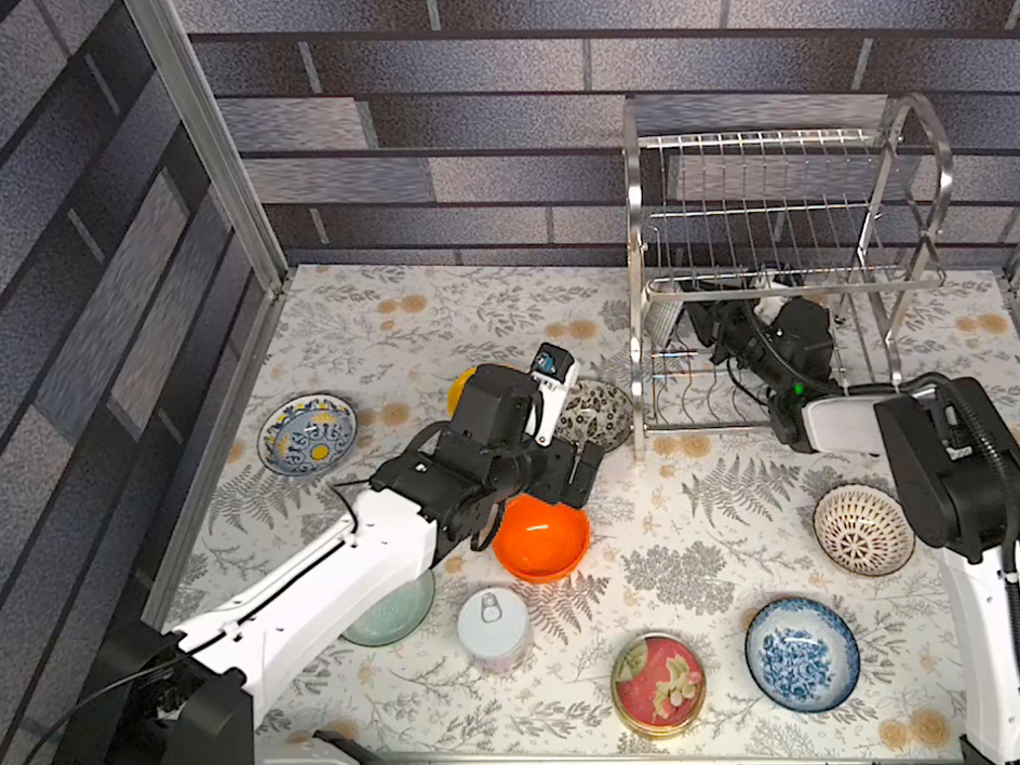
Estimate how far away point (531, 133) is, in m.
1.09
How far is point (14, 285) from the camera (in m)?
0.72
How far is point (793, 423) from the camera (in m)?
0.87
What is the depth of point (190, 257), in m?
1.04
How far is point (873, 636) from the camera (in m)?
0.88
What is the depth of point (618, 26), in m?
0.97
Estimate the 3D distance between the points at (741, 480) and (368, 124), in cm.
69.0
